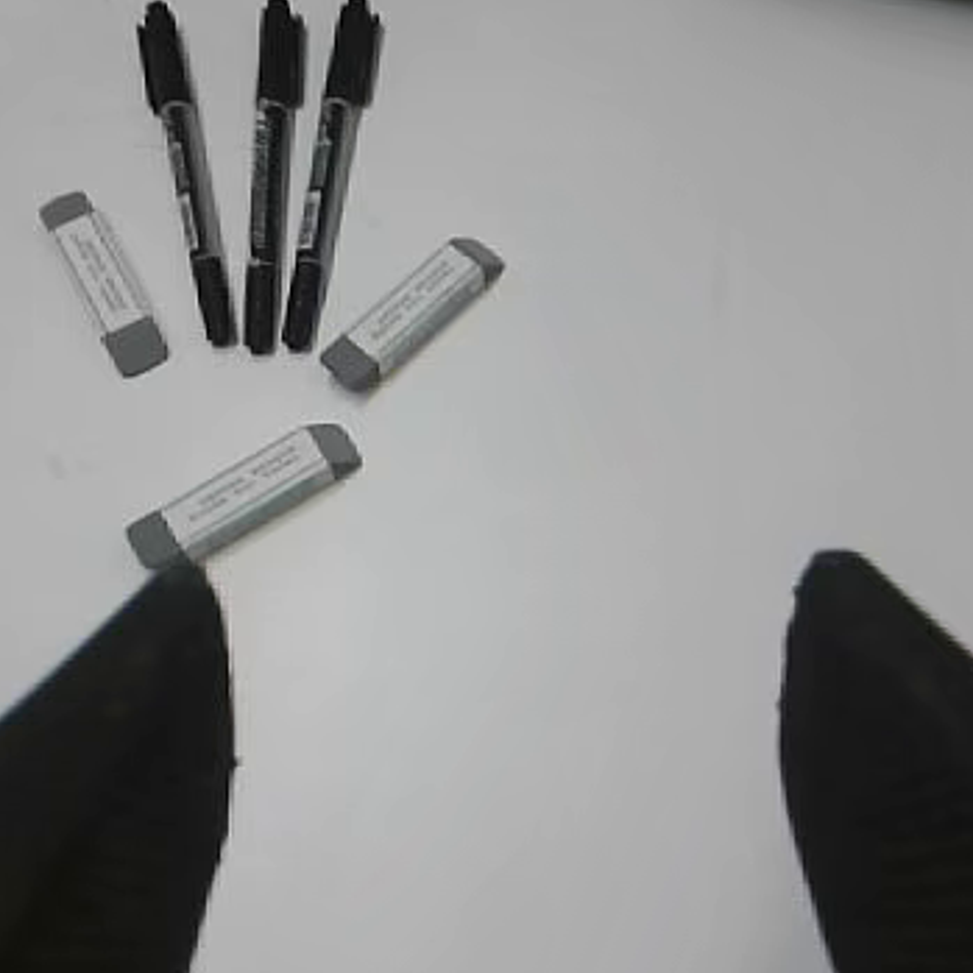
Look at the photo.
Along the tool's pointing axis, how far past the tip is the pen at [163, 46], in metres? 0.347 meters in the pointing direction.
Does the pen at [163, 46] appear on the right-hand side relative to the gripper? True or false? false
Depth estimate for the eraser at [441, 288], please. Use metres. It's roughly 0.387 meters from the lens.
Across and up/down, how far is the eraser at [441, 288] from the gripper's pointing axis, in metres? The alignment correction needed for the eraser at [441, 288] in the end effector's frame is 0.016 meters to the left and 0.063 meters down.
